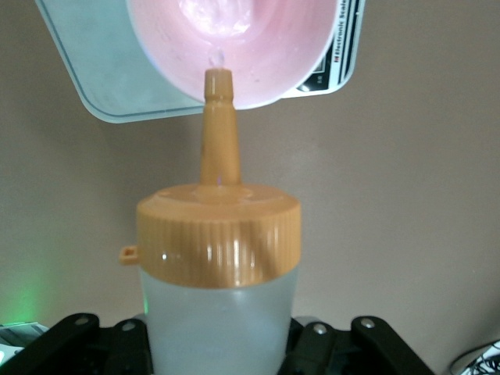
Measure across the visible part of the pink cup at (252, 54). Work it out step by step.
Physical size ≈ 9.3 cm
Edges: (148, 54), (323, 54)
Apparent size = 323 - 148 = 175 px
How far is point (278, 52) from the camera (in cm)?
17.2
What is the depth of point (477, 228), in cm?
42.3
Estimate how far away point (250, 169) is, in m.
0.31
